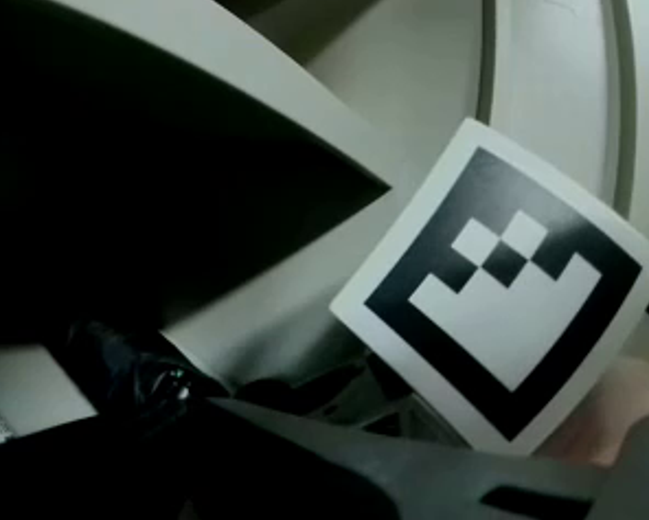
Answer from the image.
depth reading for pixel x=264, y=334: 28.1 cm
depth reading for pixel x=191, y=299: 32.1 cm
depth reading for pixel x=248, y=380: 28.6 cm
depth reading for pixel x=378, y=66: 24.1 cm
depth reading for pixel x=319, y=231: 26.1 cm
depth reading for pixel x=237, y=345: 29.3 cm
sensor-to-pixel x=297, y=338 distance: 26.6 cm
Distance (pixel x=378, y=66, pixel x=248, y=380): 27.7 cm
